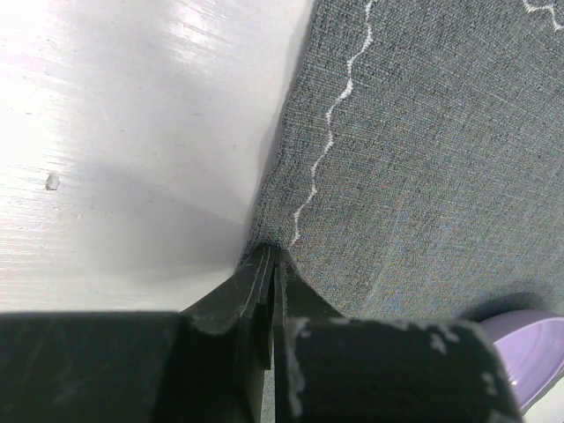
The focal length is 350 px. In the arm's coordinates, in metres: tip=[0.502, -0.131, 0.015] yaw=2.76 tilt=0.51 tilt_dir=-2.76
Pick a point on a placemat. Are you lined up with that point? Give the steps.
Placemat: at (423, 150)
Going straight down, the gripper lands at: (274, 251)
Gap right in the picture ≈ 0.070 m
Gap up in the picture ≈ 0.038 m
Picture right, in the arm's axes = (cos(yaw), sin(yaw)) = (cos(2.76), sin(2.76)) = (-0.928, 0.372)
Picture up, in the arm's axes = (-sin(yaw), cos(yaw)) = (-0.372, -0.928)
Move = gap right · picture right + gap up · picture up = 0.070 · (-0.928, 0.372) + 0.038 · (-0.372, -0.928) = (-0.079, -0.009) m
Goal = tip + move = (0.502, -0.131) + (-0.079, -0.009) = (0.423, -0.140) m
Distance to move = √((-0.079)² + (-0.009)²) = 0.080 m
Lined up (within 0.02 m)? 0.080 ≥ 0.02, so no
